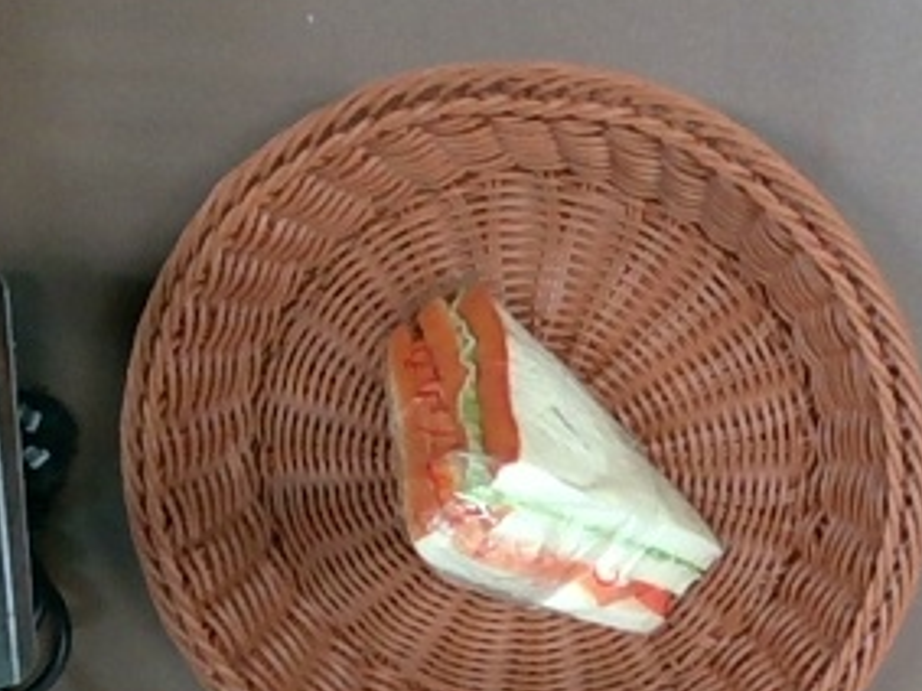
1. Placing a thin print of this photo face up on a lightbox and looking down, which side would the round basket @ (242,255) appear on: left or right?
left
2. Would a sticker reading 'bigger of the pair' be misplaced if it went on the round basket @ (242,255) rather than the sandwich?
no
